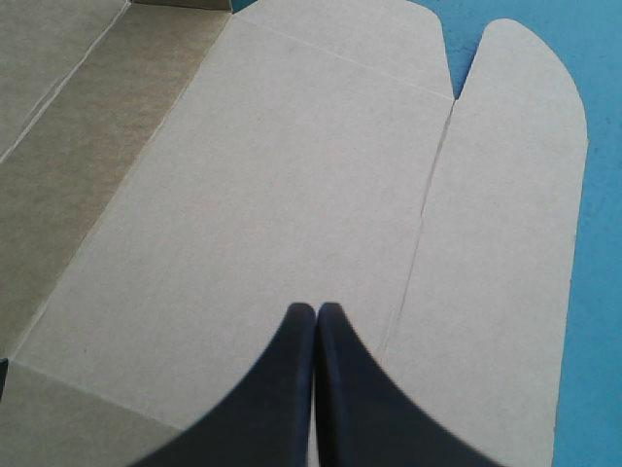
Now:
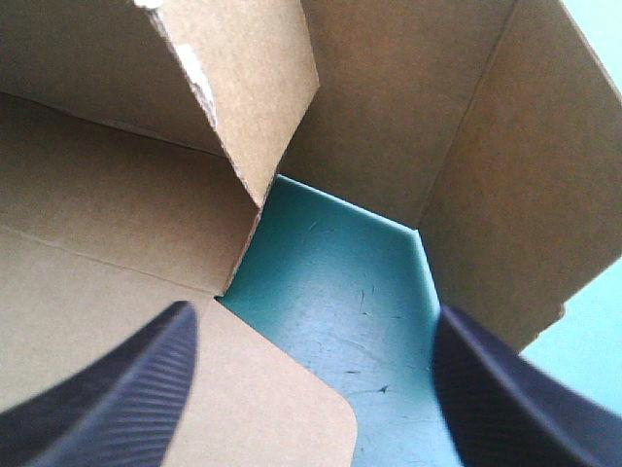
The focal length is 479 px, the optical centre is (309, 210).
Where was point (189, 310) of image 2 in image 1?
on the gripper
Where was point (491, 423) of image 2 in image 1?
on the gripper
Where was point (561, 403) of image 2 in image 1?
on the gripper
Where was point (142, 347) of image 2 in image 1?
on the gripper
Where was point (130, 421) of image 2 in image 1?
on the gripper
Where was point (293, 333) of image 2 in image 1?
hidden
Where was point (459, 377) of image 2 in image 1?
on the gripper
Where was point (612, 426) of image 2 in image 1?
on the gripper
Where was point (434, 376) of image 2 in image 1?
on the gripper
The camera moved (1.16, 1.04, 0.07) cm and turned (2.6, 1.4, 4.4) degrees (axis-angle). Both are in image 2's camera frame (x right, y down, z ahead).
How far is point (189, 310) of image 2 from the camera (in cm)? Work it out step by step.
Match in image 1: it moves with the camera, so can't triangulate
Depth ≈ 11.2 cm
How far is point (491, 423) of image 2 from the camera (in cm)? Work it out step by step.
Match in image 1: it moves with the camera, so can't triangulate
Depth ≈ 7.8 cm
